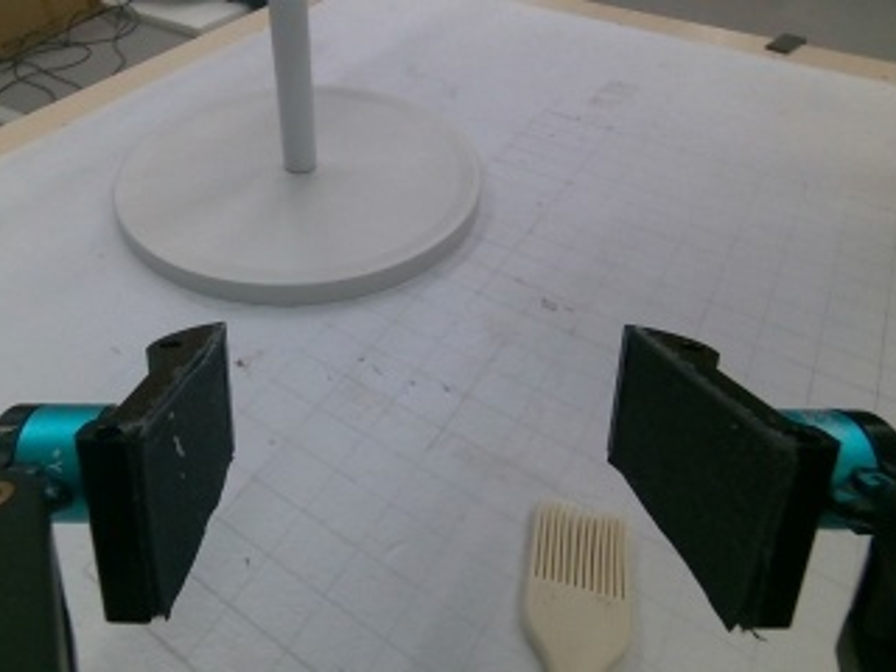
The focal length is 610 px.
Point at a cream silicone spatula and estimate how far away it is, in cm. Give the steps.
Location: (575, 581)
Edges: (527, 586), (628, 586)
Apparent size = 628 - 527 = 101 px
Physical size ≈ 3.2 cm
Depth = focal length * physical size / apparent size = 610 * 3.2 / 101 = 19.3 cm
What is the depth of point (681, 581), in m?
0.20
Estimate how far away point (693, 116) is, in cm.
42.1
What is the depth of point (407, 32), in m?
0.52
